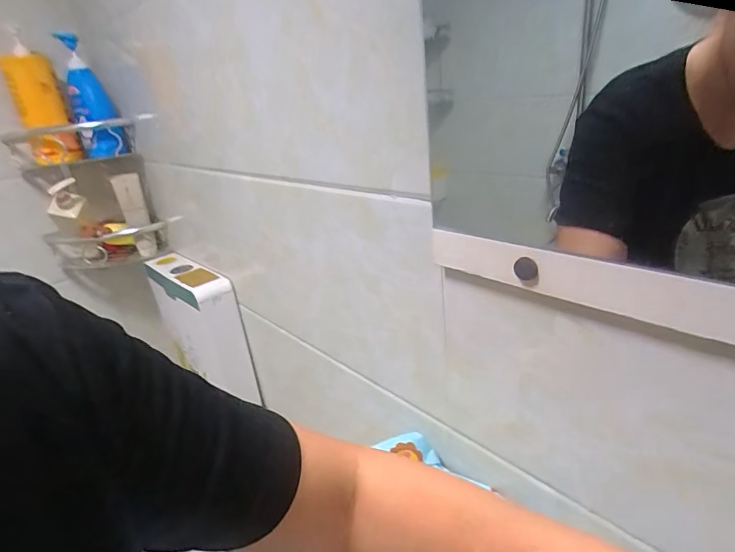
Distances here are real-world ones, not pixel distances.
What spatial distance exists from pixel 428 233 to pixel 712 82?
548mm

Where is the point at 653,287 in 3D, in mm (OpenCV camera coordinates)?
(199, 8, 305)

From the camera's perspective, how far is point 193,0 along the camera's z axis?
67.2 cm

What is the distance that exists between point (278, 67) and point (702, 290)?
52.1 centimetres

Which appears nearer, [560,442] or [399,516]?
[399,516]

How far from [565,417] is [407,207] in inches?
10.22

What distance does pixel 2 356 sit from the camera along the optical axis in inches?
6.68

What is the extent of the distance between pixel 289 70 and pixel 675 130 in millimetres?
564

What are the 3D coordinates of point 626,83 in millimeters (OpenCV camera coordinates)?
(419, -311, 709)

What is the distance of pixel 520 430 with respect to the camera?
1.578ft

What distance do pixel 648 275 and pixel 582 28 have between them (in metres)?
1.94

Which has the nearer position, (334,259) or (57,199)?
(334,259)

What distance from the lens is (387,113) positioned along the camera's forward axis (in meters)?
0.43

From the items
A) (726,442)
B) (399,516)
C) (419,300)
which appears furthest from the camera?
(419,300)

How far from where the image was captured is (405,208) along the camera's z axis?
457mm

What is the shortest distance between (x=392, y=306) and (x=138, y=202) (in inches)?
36.32

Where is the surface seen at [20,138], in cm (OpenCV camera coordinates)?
(-92.3, -36.6, 116.7)

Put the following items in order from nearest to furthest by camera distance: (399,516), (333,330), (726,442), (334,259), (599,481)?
(399,516) → (726,442) → (599,481) → (334,259) → (333,330)

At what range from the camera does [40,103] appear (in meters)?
1.12

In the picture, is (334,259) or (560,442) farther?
(334,259)

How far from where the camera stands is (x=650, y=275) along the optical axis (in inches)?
11.90

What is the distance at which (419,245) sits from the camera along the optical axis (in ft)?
1.51

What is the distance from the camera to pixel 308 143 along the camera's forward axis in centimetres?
59.6
